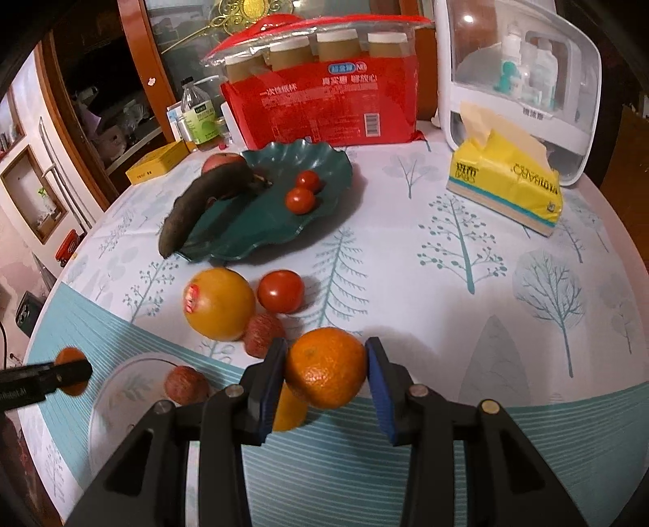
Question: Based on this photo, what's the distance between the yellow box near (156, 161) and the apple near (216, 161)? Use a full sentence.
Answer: The yellow box and the apple sit about 34.6 cm from each other.

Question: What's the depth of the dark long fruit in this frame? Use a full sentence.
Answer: The depth of the dark long fruit is 22.4 cm.

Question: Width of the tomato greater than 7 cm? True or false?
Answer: false

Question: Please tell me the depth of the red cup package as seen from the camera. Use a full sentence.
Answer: The distance from the camera to the red cup package comes out to 29.0 cm.

